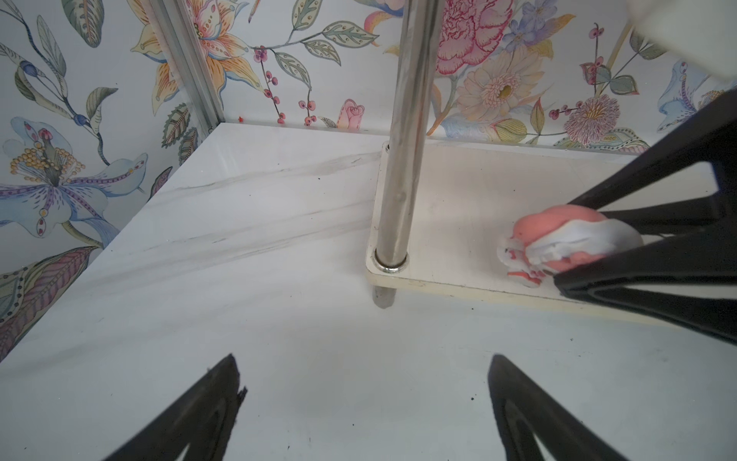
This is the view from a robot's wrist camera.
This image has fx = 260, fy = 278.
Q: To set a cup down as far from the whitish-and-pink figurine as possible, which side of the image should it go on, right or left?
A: Left.
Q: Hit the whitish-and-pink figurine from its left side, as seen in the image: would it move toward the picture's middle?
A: No.
